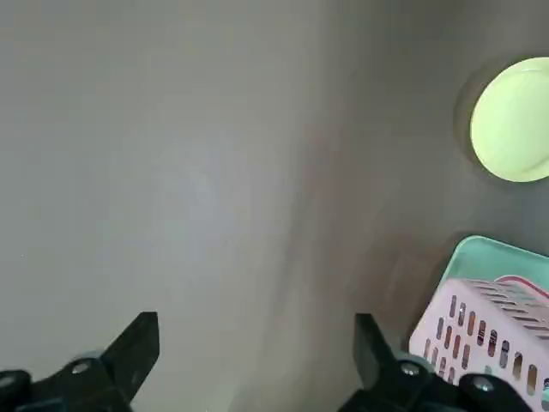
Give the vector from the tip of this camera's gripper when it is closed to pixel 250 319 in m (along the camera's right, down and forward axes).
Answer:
(-0.039, 0.149, 0.452)

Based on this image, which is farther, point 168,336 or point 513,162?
point 168,336

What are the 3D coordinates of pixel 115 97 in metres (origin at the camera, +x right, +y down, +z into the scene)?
(-0.252, -0.178, 0.518)

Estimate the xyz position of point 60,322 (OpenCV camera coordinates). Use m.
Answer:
(-0.399, 0.207, 0.611)

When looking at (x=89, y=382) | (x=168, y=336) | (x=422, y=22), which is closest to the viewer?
(x=89, y=382)

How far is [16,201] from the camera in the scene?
0.556m

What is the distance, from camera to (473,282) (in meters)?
0.453

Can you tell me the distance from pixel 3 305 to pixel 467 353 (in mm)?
758

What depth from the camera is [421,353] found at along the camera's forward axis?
1.709ft

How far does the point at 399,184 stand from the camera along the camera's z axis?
1.808ft

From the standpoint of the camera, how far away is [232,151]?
53.8 cm

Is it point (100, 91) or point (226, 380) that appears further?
point (226, 380)

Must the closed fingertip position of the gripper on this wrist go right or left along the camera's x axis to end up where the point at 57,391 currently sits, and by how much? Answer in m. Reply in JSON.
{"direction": "left", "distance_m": 0.051}

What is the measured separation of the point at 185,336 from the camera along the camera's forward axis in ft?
2.023

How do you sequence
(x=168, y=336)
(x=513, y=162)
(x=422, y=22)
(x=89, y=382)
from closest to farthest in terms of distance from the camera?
(x=89, y=382)
(x=422, y=22)
(x=513, y=162)
(x=168, y=336)

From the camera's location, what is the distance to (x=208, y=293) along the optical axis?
0.596 metres

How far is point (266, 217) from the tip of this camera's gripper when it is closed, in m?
0.409

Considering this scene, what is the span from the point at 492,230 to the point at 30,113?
78.8 cm

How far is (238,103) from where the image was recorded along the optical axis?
1.708 ft

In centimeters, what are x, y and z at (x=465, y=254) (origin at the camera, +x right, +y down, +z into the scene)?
(33.1, 7.6, 57.8)

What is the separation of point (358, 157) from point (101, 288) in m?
0.505

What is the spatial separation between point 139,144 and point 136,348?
18.71 inches

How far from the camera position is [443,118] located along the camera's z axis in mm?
526

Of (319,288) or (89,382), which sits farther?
(319,288)

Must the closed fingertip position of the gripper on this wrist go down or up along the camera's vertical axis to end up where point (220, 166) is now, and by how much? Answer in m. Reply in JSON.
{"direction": "up", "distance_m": 0.122}

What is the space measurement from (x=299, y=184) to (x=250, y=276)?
7.28 inches

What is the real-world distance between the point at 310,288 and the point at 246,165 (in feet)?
0.803
